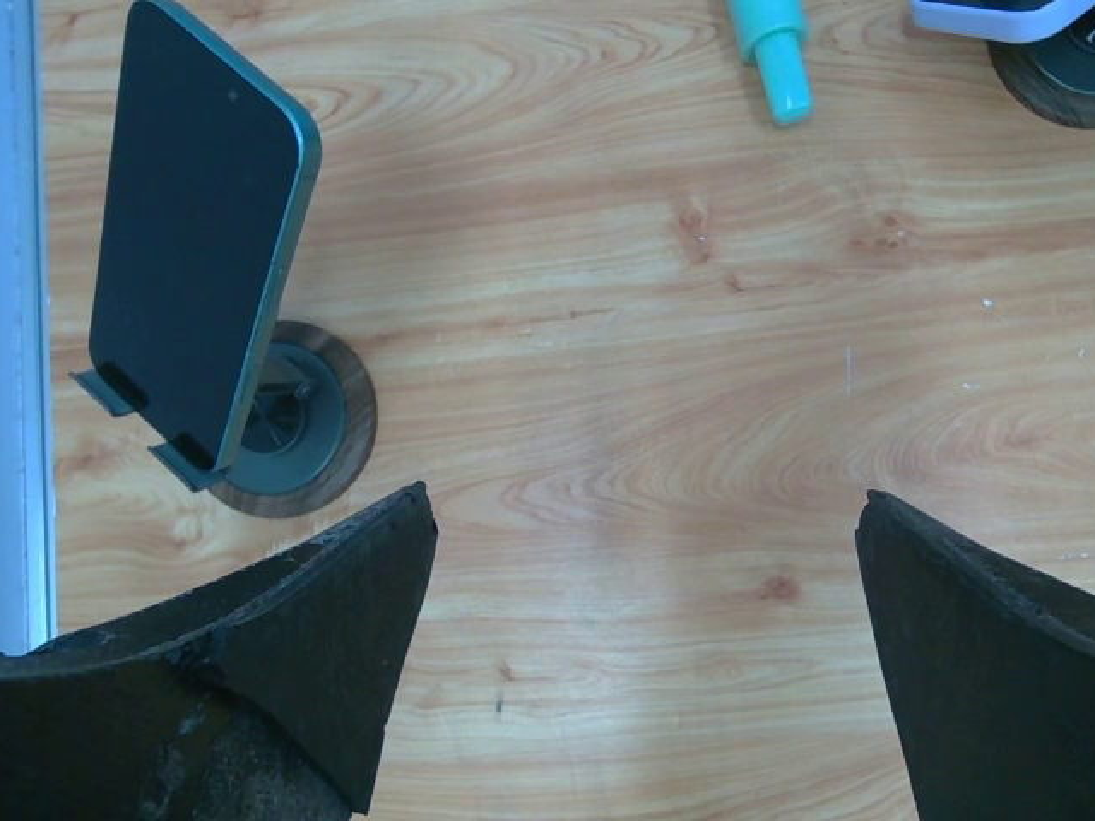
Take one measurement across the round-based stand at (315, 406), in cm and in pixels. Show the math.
Real size ≈ 8.7 cm
Endpoints: (272, 516), (341, 343)
Size in pixels = √((341 − 272)² + (516 − 343)²) = 186 px
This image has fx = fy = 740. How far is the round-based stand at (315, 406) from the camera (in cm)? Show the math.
Depth = focal length × real size / size in pixels = 740 × 8.7 / 186 = 34.6 cm
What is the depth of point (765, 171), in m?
0.35
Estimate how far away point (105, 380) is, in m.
0.28
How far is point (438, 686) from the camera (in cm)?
33.9
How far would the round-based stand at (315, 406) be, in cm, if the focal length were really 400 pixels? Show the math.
Depth = focal length × real size / size in pixels = 400 × 8.7 / 186 = 18.7 cm
